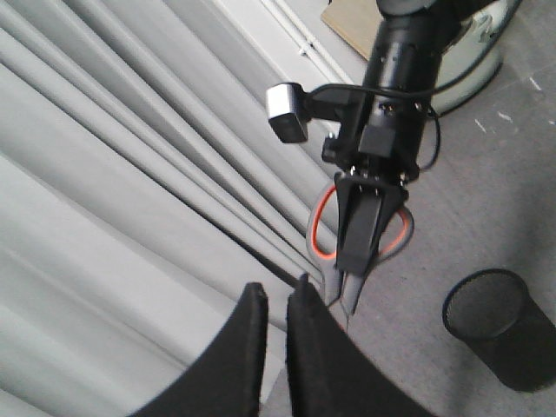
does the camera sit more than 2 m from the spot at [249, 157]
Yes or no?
no

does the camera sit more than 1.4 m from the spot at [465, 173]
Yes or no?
no

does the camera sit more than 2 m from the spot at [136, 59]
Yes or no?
no

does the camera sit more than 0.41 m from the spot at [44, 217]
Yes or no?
yes

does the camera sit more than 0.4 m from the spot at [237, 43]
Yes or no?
yes

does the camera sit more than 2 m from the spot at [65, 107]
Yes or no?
no

